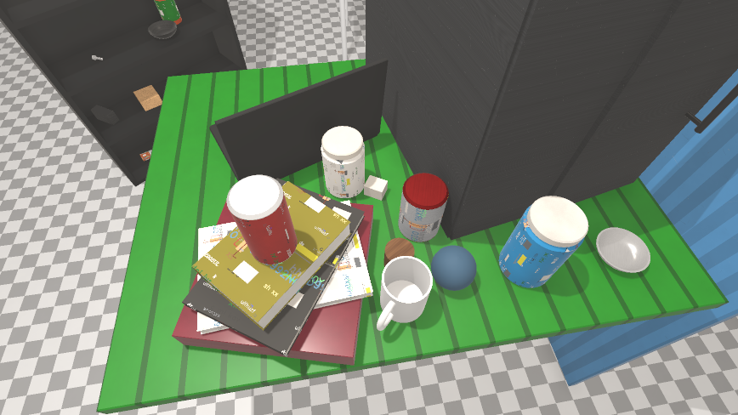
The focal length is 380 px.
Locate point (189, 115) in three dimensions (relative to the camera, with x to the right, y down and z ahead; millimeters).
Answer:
(-405, -207, 867)

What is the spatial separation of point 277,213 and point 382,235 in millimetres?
276

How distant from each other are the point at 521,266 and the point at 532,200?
0.138 m

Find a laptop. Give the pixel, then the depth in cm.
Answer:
[301,122], 66.9 cm

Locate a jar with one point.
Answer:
(542, 241)

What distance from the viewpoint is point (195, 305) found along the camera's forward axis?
1.761 feet

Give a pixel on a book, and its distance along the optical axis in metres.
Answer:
(280, 279), 0.523 metres

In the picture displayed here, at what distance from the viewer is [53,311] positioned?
1.349 m

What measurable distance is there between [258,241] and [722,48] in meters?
0.636

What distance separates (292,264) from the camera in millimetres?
535

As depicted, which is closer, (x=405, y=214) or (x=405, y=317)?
(x=405, y=317)

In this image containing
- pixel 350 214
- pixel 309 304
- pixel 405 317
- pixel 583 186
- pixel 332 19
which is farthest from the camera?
pixel 332 19

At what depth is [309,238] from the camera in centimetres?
55.9

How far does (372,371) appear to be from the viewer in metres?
1.244

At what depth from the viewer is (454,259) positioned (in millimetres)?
586

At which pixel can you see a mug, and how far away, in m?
(405, 287), 0.632 m

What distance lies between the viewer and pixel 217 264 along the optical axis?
535mm

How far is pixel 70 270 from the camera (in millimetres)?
1439

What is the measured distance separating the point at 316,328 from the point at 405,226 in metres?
0.226

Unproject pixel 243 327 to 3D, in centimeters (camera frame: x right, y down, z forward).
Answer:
(-16.9, 16.2, 52.0)

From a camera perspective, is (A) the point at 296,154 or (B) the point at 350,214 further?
(A) the point at 296,154
